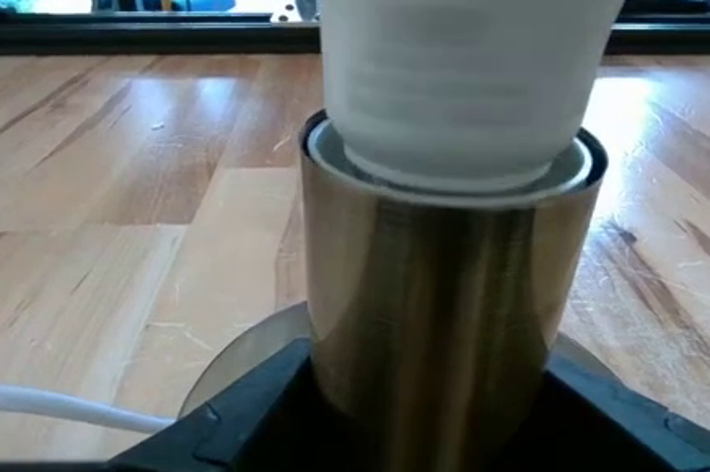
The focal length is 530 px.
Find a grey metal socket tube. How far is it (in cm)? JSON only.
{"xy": [440, 267], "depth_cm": 6.4}
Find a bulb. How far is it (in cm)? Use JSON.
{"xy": [463, 52], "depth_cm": 5.1}
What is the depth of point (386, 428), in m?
0.08
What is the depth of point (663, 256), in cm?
19.9
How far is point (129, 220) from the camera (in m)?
0.23
